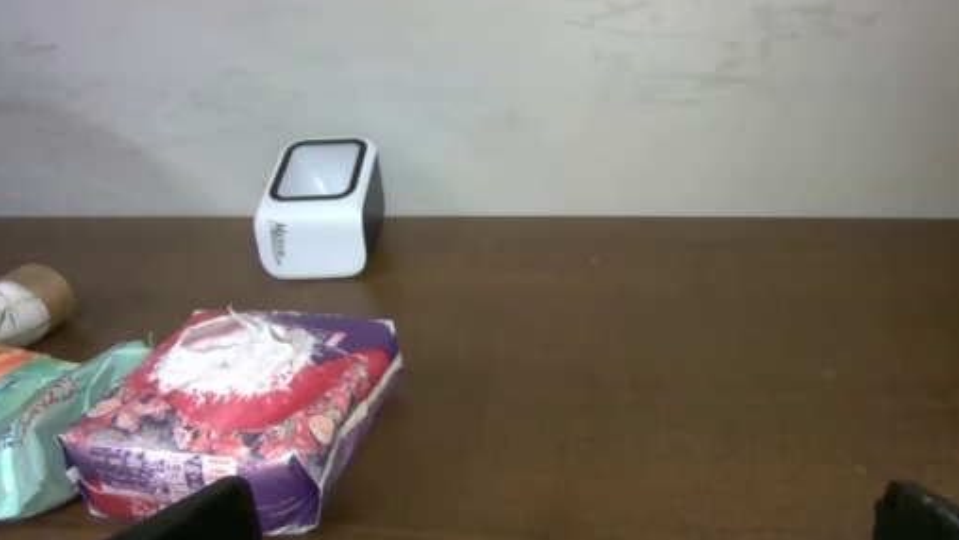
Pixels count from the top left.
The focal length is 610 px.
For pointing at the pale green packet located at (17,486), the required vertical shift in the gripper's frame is down.
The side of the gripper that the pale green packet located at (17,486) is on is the left.
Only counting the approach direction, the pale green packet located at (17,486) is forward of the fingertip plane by 14.5cm.
